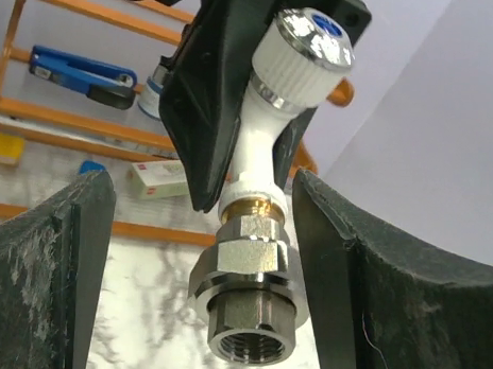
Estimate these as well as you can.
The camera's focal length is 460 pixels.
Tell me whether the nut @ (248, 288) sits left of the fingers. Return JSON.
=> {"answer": false}
